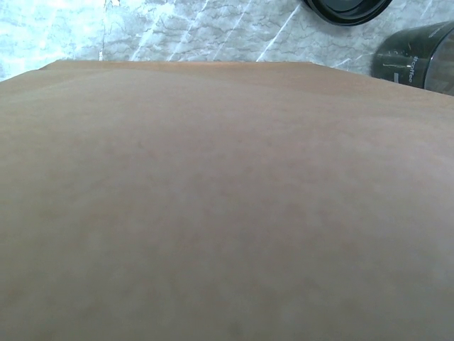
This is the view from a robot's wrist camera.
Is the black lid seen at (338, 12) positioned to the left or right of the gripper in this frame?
For the black lid seen at (338, 12), it's right.

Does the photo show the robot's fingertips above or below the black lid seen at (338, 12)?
The robot's fingertips appear below the black lid seen at (338, 12) in the photo.

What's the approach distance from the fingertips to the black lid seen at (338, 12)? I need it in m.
Roughly 0.194 m.

